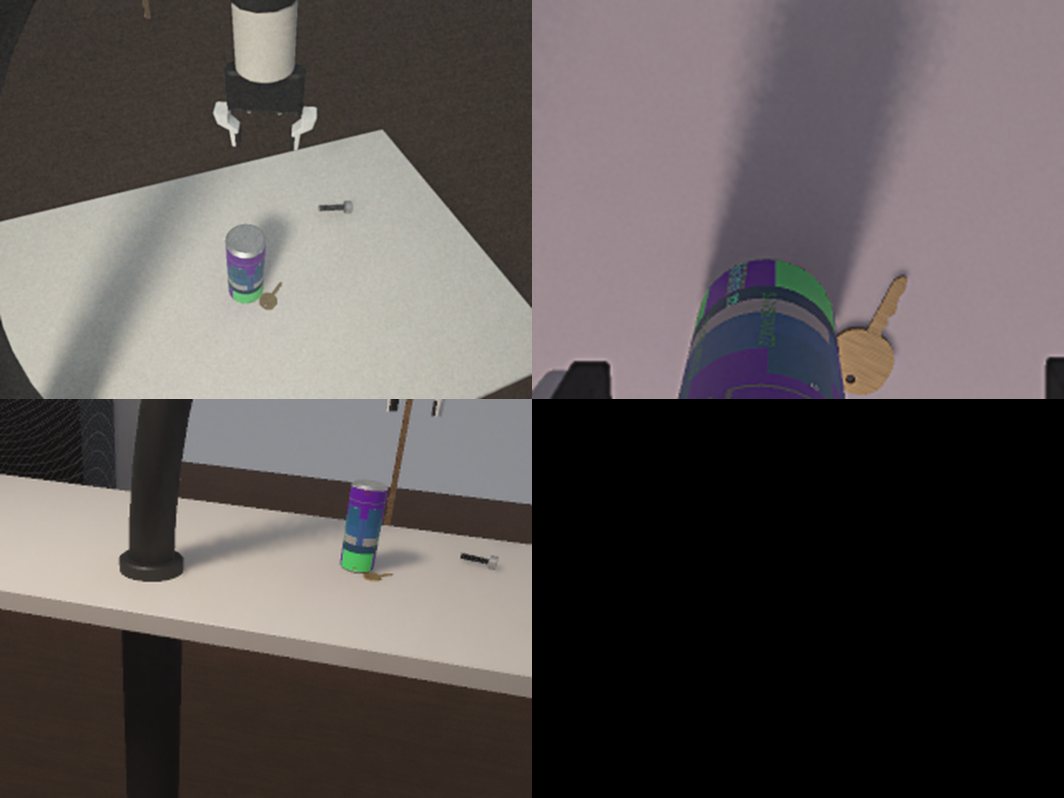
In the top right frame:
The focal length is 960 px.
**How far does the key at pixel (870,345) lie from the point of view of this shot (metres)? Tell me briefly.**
The key at pixel (870,345) sits 0.382 m from the camera.

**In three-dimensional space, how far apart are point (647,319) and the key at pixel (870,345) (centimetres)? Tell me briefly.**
Point (647,319) and the key at pixel (870,345) sit about 8.7 cm from each other.

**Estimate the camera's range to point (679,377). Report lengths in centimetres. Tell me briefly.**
The z-distance from the camera to point (679,377) is 38.8 cm.

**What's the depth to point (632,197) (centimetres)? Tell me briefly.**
From the lens, point (632,197) is about 36.9 cm away.

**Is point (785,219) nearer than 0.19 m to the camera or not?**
no

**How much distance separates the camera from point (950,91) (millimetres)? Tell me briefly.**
Point (950,91) lies at roughly 360 mm from the camera.

